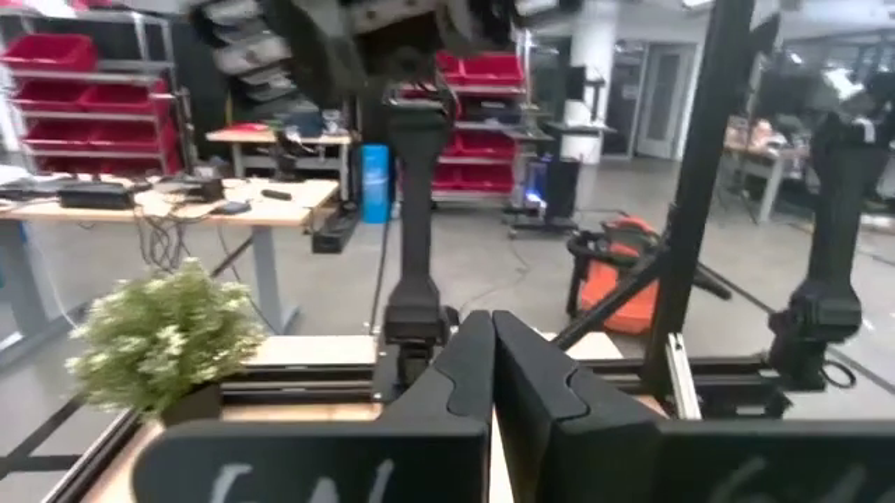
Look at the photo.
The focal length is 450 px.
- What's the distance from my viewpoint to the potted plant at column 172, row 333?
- Roughly 0.488m
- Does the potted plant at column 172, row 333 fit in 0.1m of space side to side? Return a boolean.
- False
